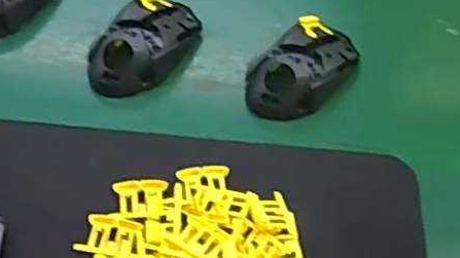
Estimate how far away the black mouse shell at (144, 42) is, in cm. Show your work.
Opposite edges: (185, 4), (96, 93)
True size ≈ 10.7 cm
Apparent size = √((185 - 96)² + (93 - 4)²) = 126 px
Focal length ≈ 630 px
Distance from the camera = focal length · true size / apparent size = 630 · 10.7 / 126 = 53.5 cm
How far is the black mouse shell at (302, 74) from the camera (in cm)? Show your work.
Opposite edges: (340, 31), (255, 115)
True size ≈ 10.1 cm
Apparent size = √((340 - 255)² + (115 - 31)²) = 120 px
Distance from the camera = focal length · true size / apparent size = 630 · 10.1 / 120 = 53.0 cm
